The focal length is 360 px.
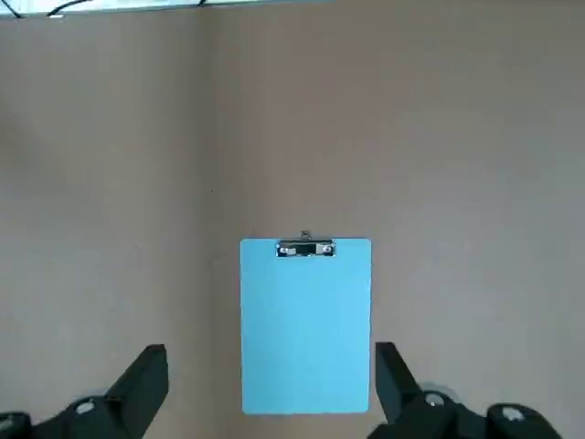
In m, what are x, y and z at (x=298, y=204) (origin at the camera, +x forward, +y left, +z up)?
(0.595, -0.008, 0.028)

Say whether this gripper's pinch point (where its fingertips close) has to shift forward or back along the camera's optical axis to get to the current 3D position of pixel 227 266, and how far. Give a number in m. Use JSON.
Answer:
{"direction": "forward", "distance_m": 0.442}

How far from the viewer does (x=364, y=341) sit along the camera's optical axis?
611mm

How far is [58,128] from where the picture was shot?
57.5 cm

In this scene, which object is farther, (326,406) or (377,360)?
(326,406)

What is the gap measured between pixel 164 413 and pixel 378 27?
74.5cm

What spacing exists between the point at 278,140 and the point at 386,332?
0.38 m

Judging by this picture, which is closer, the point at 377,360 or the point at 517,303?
the point at 377,360

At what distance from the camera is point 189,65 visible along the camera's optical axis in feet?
1.89

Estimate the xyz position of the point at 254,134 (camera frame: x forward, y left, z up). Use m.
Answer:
(0.585, 0.065, 0.142)

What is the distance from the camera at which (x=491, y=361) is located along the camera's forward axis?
2.015ft

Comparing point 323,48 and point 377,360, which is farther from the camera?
point 323,48

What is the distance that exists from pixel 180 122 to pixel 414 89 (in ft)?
1.28

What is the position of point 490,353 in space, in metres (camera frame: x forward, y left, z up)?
(0.613, -0.344, -0.231)

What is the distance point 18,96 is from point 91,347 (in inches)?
16.93

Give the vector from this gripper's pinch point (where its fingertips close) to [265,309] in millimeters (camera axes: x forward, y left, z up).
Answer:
(448, 39, -96)

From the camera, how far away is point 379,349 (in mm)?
136

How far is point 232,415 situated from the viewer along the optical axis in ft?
2.00

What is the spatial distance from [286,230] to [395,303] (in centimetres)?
22.5

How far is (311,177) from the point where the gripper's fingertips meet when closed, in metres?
0.46

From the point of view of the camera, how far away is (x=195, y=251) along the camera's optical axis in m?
0.59

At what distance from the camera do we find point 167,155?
1.914ft

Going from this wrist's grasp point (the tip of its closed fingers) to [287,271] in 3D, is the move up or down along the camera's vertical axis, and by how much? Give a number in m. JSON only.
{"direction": "down", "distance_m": 0.030}

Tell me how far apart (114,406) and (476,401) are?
0.68 m

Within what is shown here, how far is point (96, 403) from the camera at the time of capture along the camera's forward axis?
98mm
